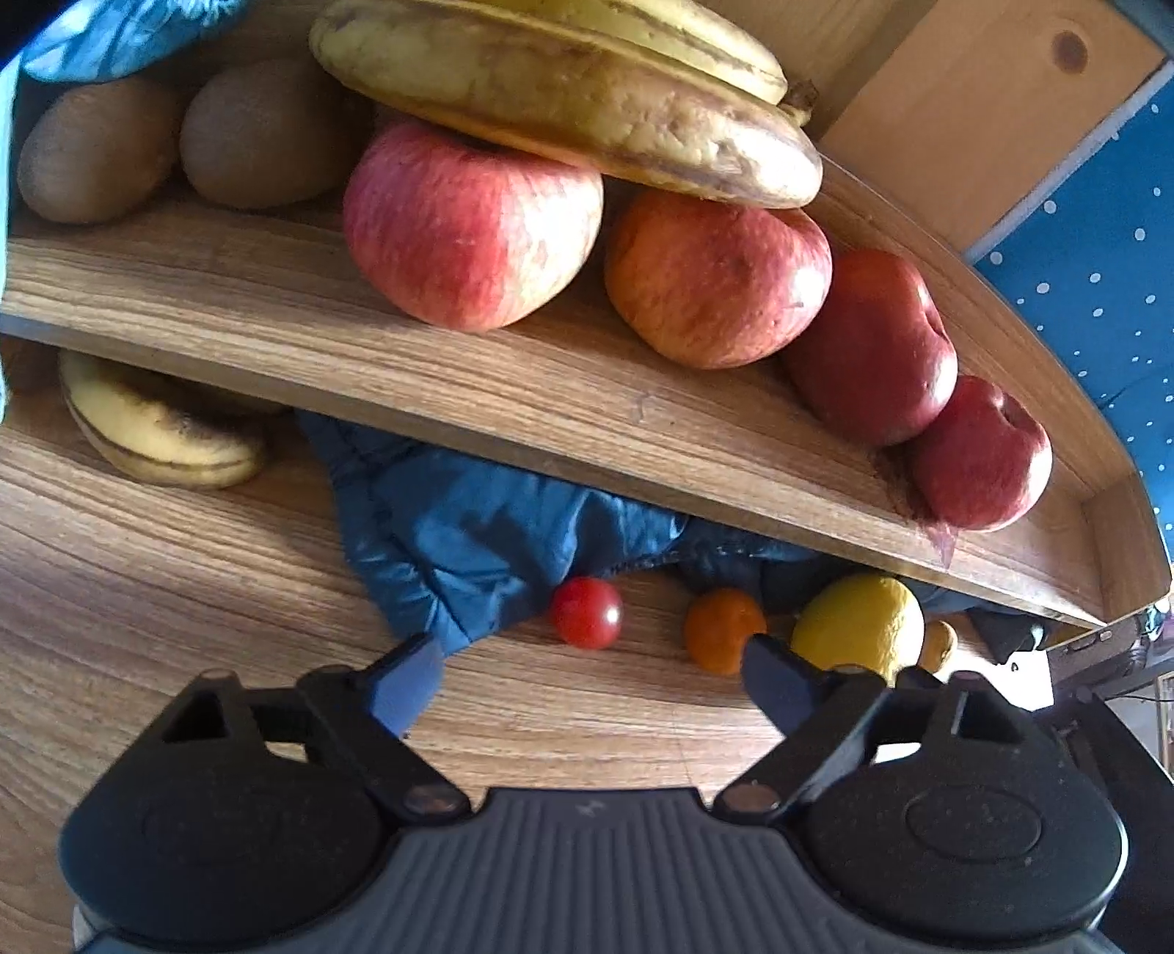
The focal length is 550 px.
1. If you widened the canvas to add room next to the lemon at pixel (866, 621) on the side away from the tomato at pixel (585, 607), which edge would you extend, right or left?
Right.
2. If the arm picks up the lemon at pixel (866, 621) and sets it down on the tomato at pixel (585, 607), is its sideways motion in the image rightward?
No.
